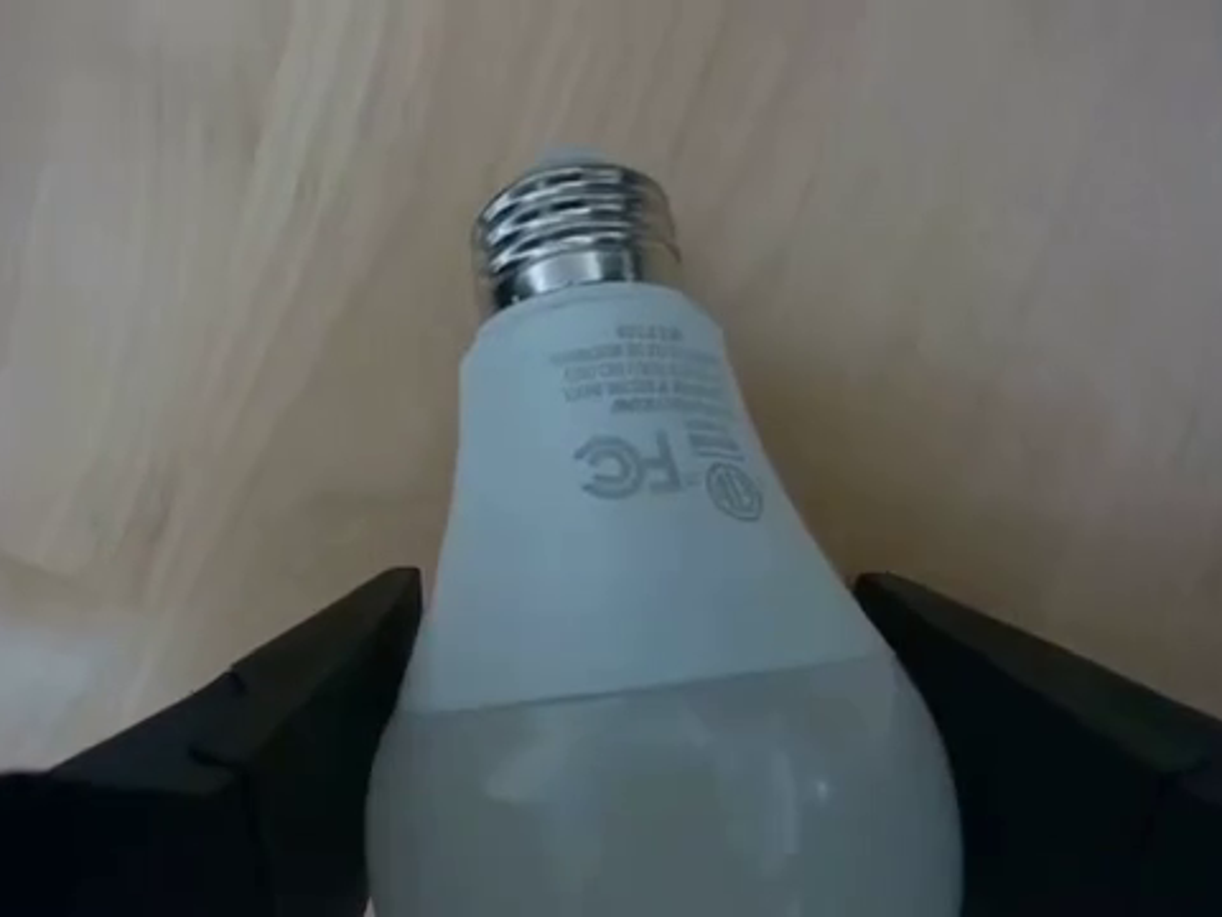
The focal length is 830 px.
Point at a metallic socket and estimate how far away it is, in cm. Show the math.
Location: (574, 227)
Edges: (475, 245), (671, 214)
Size in pixels = √((671 - 475)² + (245 - 214)²) = 198 px
Physical size ≈ 2.5 cm
Depth = focal length × physical size / size in pixels = 830 × 2.5 / 198 = 10.5 cm
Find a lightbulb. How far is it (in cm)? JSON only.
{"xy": [665, 755], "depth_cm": 6.3}
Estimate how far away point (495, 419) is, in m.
0.089
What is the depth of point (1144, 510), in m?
0.102
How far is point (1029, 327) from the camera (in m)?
0.105
